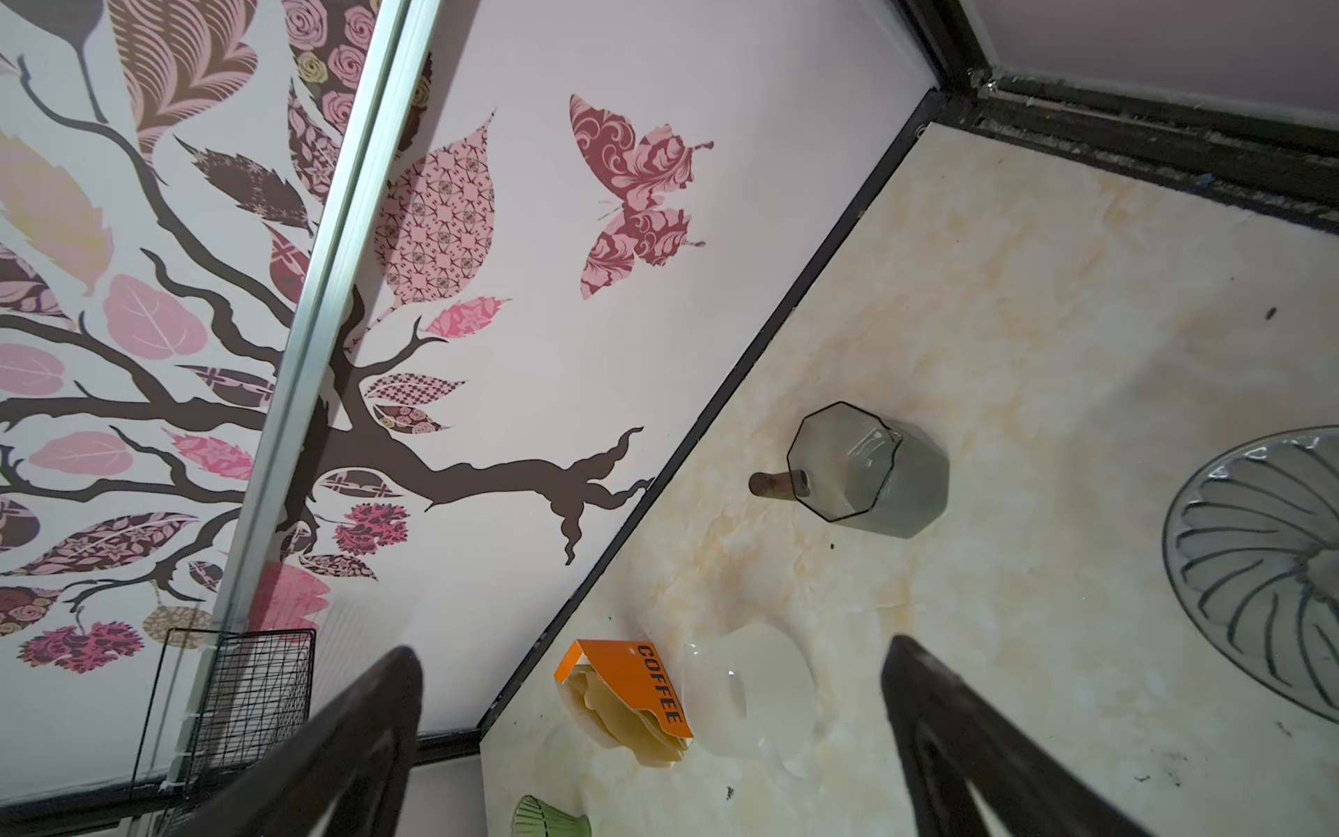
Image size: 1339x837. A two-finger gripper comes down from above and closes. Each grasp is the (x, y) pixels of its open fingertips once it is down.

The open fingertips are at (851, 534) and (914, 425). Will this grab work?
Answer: Yes

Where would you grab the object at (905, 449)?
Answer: [[859, 541], [928, 432]]

